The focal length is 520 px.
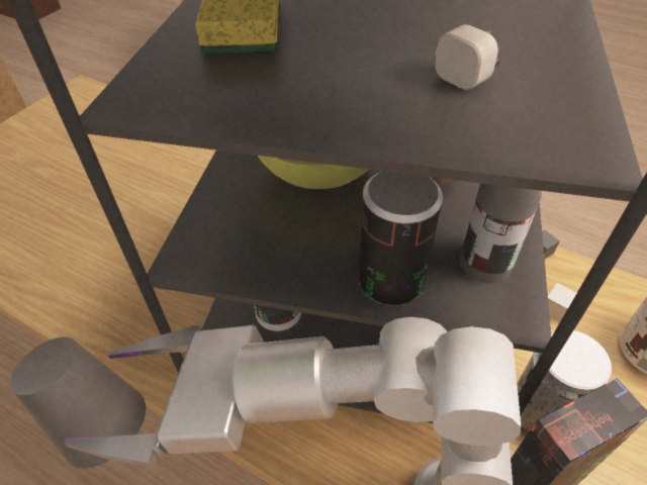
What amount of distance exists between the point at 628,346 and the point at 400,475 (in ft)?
1.115

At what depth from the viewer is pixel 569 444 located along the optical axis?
0.417 meters

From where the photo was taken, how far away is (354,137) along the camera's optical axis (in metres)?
0.370

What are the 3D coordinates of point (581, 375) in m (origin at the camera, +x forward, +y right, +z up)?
(0.529, 0.262, -0.135)

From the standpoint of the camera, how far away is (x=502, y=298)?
0.507 m

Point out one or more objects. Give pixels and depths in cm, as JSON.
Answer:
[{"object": "can", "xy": [397, 235], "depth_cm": 42.6}, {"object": "cup", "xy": [76, 397], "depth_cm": 46.4}, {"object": "block", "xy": [559, 301], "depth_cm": 70.5}, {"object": "bottle", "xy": [497, 230], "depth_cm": 46.6}]

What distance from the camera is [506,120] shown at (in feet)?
1.250

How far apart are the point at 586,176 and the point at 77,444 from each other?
0.457 meters

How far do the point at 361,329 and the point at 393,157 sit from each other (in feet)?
1.294

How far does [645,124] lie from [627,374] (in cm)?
178.8

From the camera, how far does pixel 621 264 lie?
1.604 m

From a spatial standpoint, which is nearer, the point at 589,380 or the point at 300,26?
the point at 300,26

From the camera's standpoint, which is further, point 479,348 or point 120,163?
point 120,163

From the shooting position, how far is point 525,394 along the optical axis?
52.5 centimetres

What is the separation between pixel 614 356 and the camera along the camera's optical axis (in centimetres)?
68.5

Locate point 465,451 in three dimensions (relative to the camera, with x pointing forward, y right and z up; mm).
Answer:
(409, 111, -164)

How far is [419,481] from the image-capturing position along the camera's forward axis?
55.2cm

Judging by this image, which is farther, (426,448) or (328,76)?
(426,448)
